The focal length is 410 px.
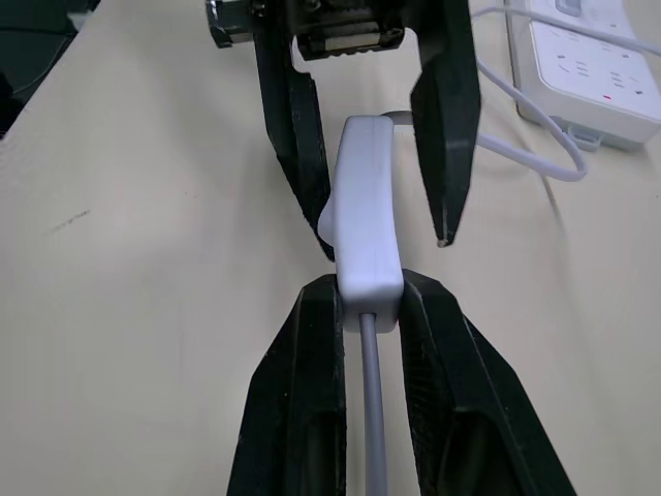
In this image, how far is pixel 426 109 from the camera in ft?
0.381

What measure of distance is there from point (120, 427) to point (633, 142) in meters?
0.325

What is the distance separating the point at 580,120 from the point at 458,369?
10.22 inches

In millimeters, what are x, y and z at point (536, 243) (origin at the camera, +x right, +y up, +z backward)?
(111, 2, -213)

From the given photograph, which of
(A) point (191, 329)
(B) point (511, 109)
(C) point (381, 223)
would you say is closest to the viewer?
(C) point (381, 223)

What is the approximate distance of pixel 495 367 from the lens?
0.066 meters

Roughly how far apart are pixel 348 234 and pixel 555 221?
0.595ft

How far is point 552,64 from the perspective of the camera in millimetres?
260

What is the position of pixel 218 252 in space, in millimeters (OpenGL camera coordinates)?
(-45, -2, -173)

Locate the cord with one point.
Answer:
(373, 413)

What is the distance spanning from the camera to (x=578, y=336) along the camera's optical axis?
0.189 m

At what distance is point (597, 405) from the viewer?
17.3 cm

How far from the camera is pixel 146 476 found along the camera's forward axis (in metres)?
0.127

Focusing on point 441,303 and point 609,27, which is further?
point 609,27

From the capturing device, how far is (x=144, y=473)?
0.419 ft

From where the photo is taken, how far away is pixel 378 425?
80 millimetres

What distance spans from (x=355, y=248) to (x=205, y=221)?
0.109m

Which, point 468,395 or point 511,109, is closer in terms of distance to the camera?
point 468,395
